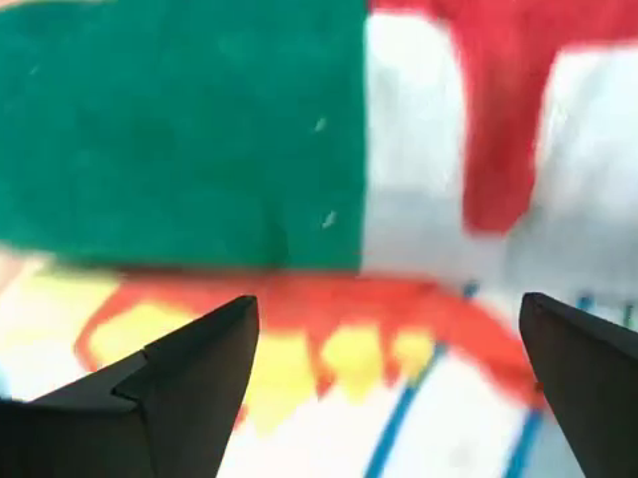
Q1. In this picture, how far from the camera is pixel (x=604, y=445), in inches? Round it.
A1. 3

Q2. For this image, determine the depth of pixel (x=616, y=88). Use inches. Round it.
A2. 6

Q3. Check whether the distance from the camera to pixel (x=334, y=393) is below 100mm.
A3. no

